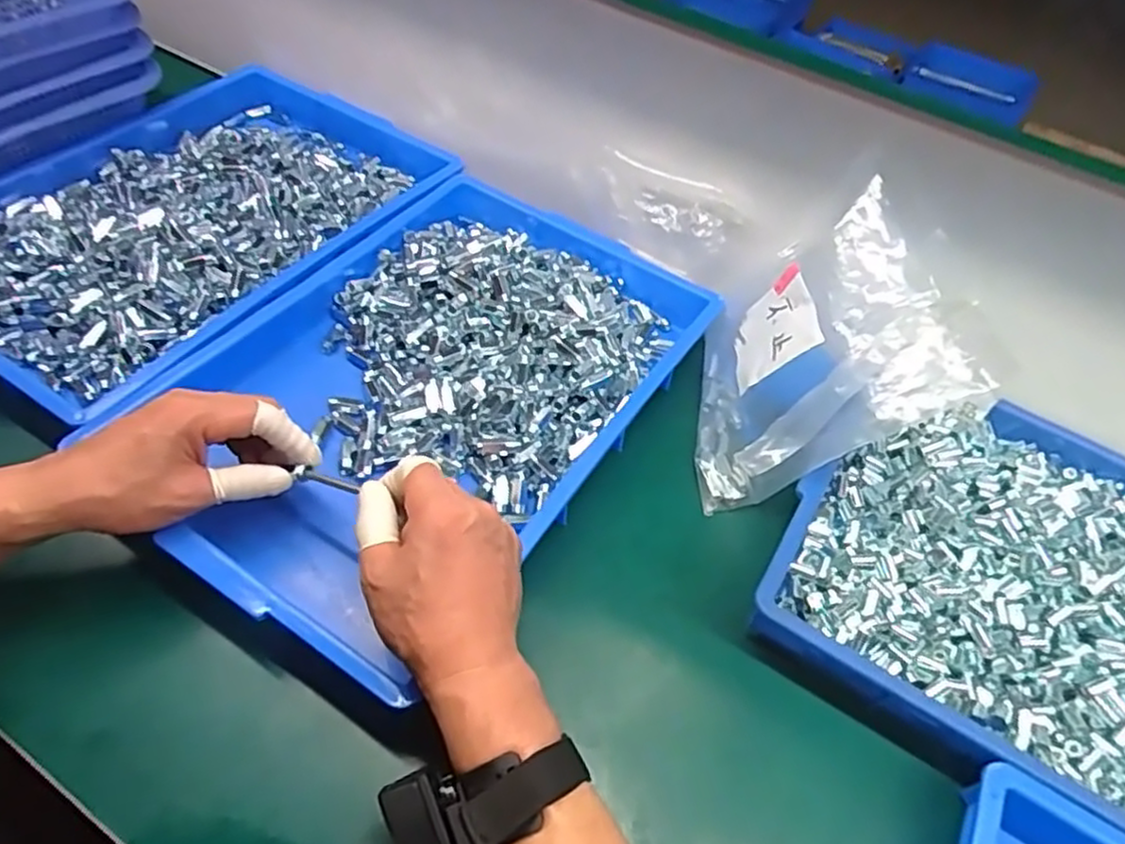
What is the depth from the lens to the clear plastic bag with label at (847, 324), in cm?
52.0
